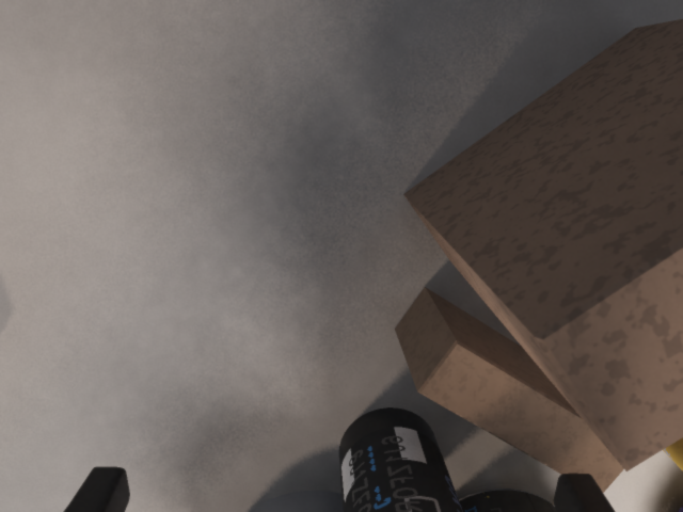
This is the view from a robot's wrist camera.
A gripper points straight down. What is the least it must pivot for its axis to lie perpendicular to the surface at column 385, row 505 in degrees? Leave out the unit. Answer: 90
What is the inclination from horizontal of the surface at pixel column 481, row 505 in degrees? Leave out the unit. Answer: 90
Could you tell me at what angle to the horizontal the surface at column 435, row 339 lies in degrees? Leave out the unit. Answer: 90
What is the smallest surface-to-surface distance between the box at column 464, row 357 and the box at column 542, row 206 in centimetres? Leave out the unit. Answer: 1.4
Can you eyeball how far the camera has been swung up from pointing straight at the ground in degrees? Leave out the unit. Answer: 16
